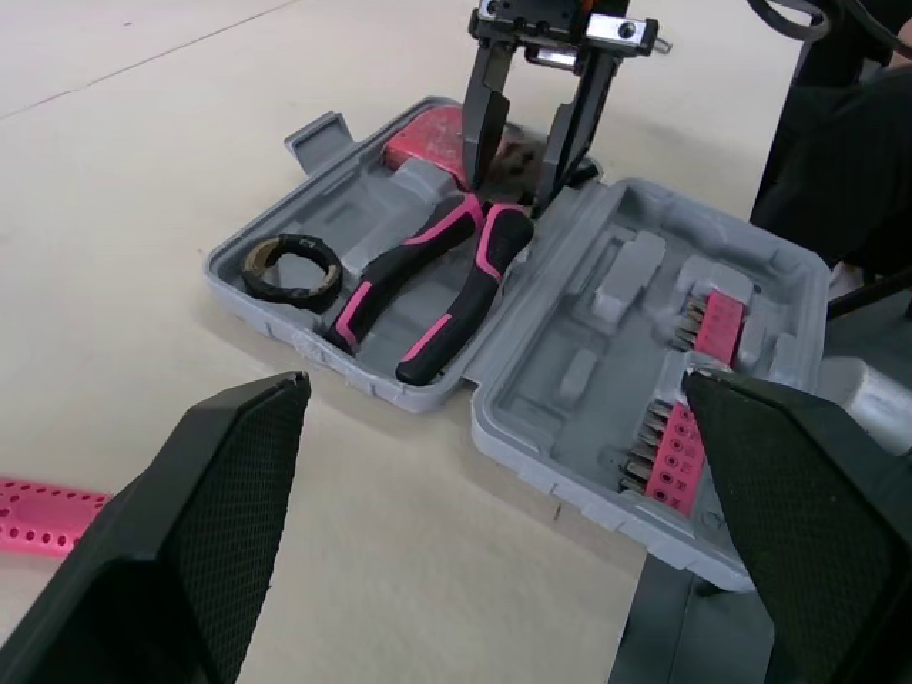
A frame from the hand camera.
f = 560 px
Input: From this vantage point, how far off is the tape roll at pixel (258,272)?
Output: I'd say 245mm.
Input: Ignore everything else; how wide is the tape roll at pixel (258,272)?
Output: Around 43mm across.
